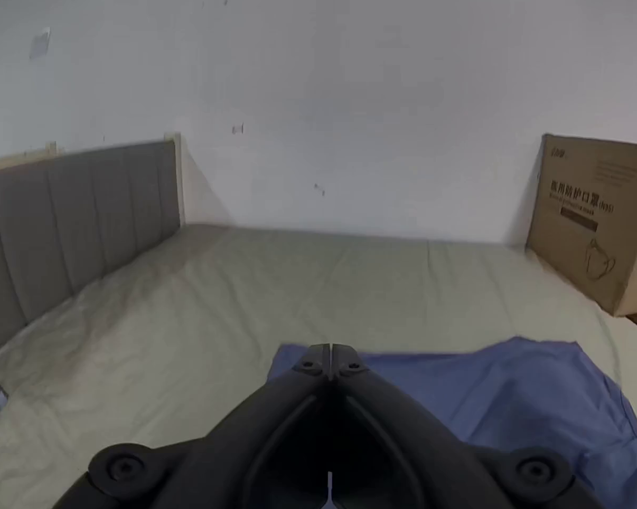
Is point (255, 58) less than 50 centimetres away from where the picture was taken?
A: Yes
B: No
B
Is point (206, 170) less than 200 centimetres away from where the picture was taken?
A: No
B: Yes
B
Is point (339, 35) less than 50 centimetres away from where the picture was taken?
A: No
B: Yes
A
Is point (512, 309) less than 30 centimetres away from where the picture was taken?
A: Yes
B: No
B
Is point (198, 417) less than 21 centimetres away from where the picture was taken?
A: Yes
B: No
B
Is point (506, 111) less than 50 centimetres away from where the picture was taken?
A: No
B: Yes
A
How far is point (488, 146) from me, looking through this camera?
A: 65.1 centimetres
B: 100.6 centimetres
B
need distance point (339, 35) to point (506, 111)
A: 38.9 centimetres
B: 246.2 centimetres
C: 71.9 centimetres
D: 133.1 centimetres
C
